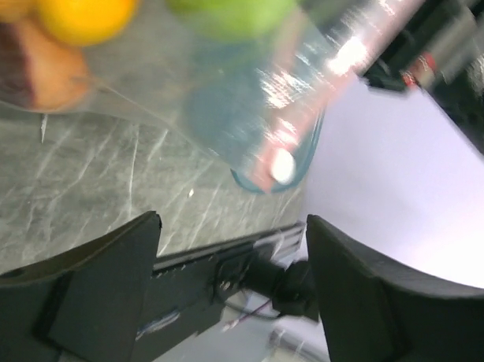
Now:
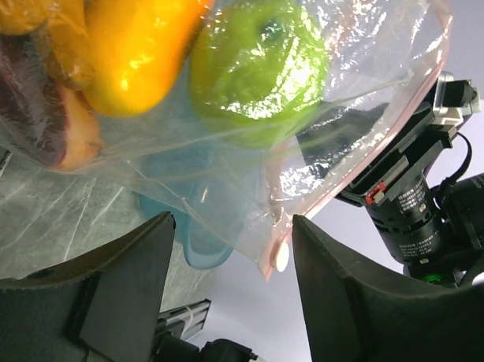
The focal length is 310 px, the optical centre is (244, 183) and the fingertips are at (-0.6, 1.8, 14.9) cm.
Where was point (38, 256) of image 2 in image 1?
[104, 191]
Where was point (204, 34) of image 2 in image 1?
out of view
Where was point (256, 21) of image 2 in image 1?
out of view
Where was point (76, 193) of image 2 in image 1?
[123, 132]
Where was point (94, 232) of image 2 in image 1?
[154, 166]
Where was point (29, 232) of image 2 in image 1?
[89, 171]
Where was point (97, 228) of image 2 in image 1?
[155, 163]
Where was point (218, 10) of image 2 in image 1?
out of view
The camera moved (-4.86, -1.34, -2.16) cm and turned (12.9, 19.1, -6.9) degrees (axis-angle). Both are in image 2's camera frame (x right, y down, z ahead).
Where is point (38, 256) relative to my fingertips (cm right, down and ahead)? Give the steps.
Same point in image 1: (104, 191)
Lens distortion: small
Without the rotation = (104, 191) rotated by (-12.9, -19.1, 6.9) degrees = (-61, 245)
Parallax in x = -61 - 38 = -99 px
Pixels from centre = -61 - 244 = -305 px
Depth = (focal length * move right - pixels from centre * move ahead) / parallax = (310 * (-4.86) - (-305) * (-2.16)) / (-99) = (-1506.6 - 658.8) / (-99) = -2165.4 / (-99) = 21.9 cm
Right of the camera: about -14.8 cm
Down from the camera: about 5.3 cm
From the fingertips = (right, down, depth) - fingertips = (-14.8, 5.3, 21.9) - (-0.6, 1.8, 14.9) = (-14.2, 3.5, 7.0) cm
Would the fingertips close on that exact spot? no
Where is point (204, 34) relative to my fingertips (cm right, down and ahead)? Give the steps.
Same point in image 1: out of view, so can't triangulate
Depth: about 14.0 cm
Right of the camera = (x - centre x) * depth / focal length = (204 - 244) * 14.0 / 310 = -1.8 cm
Down from the camera = (y - centre y) * depth / focal length = (34 - 183) * 14.0 / 310 = -6.7 cm
From the fingertips = (right, down, depth) - fingertips = (-1.8, -6.7, 14.0) - (-0.6, 1.8, 14.9) = (-1.2, -8.5, -0.9) cm
Would the fingertips close on that exact spot? no
